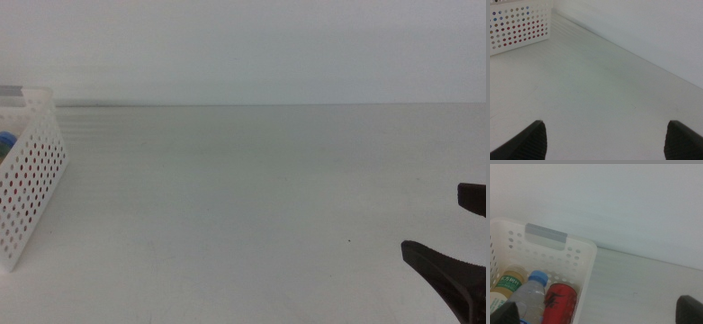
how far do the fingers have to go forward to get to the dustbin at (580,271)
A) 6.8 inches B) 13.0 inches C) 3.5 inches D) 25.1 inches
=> B
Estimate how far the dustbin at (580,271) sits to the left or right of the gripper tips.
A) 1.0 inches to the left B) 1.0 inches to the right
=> A
